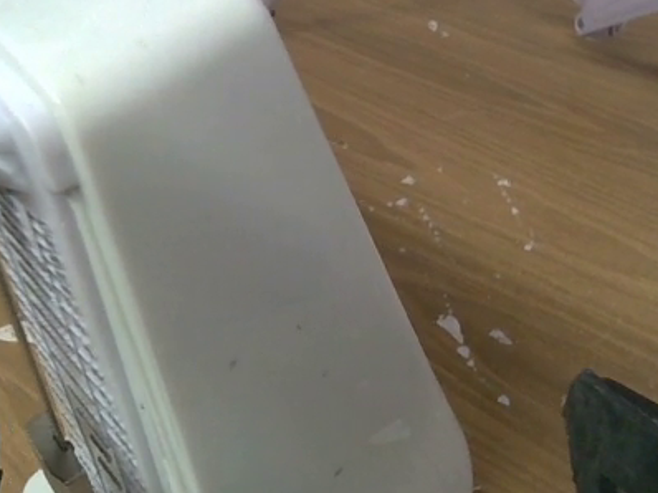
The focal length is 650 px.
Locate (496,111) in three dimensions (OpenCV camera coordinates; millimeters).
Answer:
(89, -72, 348)

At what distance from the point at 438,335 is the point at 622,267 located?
8.4 cm

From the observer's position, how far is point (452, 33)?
15.60 inches

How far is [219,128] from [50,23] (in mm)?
20

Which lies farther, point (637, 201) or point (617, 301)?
point (637, 201)

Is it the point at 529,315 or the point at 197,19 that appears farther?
the point at 529,315

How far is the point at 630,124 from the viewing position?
1.097 feet

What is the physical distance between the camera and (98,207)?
6.3 cm

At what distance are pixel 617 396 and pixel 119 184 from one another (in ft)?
0.226

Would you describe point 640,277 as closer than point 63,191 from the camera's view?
No

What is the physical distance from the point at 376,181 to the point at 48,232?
0.855 feet

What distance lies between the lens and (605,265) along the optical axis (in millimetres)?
280

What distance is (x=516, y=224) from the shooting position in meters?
0.297

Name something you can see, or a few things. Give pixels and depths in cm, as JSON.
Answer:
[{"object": "metronome", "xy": [227, 296], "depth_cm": 7.8}]

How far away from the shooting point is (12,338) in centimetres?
27.2

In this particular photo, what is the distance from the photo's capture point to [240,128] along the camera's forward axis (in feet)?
0.228

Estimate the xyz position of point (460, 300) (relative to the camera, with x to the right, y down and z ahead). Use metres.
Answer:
(0.053, 0.022, 0.273)

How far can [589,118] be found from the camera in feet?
1.112
